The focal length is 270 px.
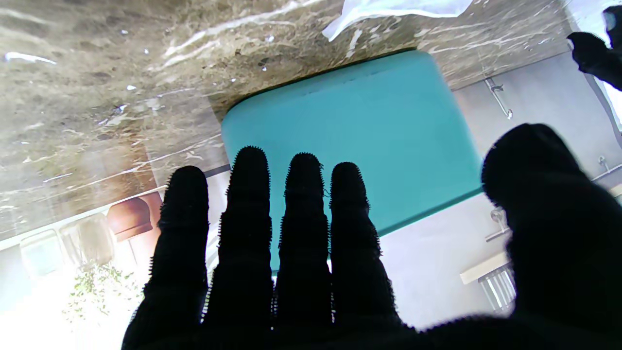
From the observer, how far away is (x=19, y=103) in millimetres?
131

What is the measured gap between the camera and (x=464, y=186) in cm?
23.4

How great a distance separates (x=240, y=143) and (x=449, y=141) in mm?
188

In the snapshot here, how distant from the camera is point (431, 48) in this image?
11.04 inches

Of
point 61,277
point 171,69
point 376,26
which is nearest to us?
point 171,69

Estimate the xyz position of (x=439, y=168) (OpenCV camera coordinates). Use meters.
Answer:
(0.121, -0.004, 0.234)

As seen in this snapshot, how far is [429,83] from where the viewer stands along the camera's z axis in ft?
0.828

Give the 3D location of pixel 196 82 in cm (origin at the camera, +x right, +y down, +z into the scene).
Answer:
(-7.1, -6.1, 17.6)

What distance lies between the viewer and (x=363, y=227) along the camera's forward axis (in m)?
0.101

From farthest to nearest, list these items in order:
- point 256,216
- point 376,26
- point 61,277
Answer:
point 61,277 → point 376,26 → point 256,216

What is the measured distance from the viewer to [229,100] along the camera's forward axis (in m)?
0.223

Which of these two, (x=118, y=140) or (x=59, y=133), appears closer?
(x=59, y=133)

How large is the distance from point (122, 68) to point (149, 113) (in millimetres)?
62

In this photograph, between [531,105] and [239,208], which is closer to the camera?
[239,208]

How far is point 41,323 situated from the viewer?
48.5cm

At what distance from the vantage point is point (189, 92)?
0.611 ft

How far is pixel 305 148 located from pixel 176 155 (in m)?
0.193

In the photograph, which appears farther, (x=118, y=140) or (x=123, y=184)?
(x=123, y=184)

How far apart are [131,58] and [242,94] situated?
0.315 ft

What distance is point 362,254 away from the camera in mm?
95

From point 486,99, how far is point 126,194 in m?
0.903

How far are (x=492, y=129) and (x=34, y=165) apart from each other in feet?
3.004

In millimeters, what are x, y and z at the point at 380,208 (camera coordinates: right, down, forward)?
(64, 28, 217)
